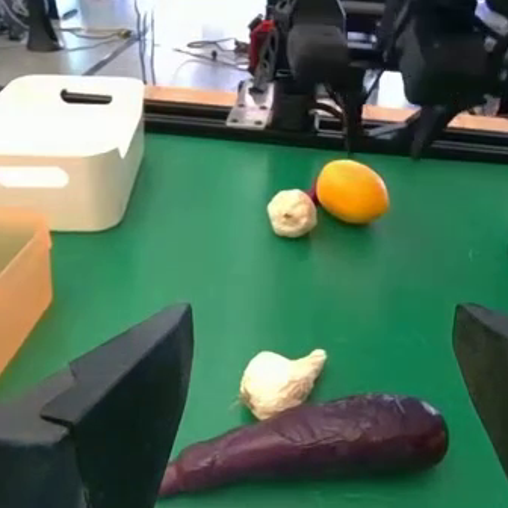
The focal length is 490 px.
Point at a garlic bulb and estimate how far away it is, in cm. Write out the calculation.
Location: (277, 378)
Opposite edges: (240, 386), (311, 384)
Apparent size = √((311 − 240)² + (386 − 384)²) = 71 px
True size ≈ 4.2 cm
Depth = focal length × true size / apparent size = 490 × 4.2 / 71 = 29.0 cm
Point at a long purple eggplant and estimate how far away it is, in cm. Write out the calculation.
Location: (363, 434)
Opposite edges: (181, 453), (445, 426)
Apparent size = √((445 − 181)² + (453 − 426)²) = 265 px
True size ≈ 14.4 cm
Depth = focal length × true size / apparent size = 490 × 14.4 / 265 = 26.6 cm
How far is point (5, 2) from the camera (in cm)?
416.2
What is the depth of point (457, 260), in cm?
44.5
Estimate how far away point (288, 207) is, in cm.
44.1
